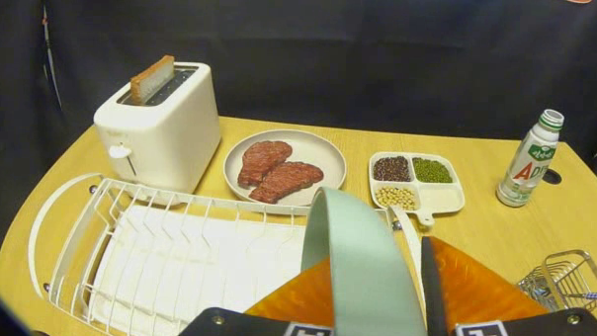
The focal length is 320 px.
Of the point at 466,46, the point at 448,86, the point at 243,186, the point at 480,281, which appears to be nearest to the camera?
the point at 480,281

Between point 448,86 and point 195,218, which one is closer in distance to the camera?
point 195,218

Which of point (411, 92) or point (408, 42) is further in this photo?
point (411, 92)

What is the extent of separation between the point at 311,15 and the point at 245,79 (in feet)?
0.715

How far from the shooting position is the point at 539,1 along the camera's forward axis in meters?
0.521

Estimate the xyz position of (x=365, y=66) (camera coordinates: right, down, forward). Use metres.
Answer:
(0.144, -0.258, 0.675)

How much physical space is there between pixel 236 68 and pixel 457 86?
53.0 centimetres

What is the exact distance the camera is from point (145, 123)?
1.217 ft

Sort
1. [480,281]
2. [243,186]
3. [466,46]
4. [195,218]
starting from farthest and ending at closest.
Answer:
1. [466,46]
2. [243,186]
3. [195,218]
4. [480,281]

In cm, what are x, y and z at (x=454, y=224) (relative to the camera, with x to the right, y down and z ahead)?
(22.4, 10.5, 44.0)

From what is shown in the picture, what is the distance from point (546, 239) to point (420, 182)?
0.235m

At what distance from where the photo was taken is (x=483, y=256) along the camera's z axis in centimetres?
38.6

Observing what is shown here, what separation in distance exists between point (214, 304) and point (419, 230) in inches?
11.82

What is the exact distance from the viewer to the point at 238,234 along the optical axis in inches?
16.80

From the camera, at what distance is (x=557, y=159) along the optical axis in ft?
1.793

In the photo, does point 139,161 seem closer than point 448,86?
Yes

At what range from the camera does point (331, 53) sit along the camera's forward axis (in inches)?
25.96

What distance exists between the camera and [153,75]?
1.429 ft

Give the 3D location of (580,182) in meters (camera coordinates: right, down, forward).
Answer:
(0.558, 0.062, 0.477)

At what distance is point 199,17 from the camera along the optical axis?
61.3 cm

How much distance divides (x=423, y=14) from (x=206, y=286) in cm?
70.1

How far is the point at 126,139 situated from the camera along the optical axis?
1.230 ft

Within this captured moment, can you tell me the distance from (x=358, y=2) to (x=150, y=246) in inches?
24.96
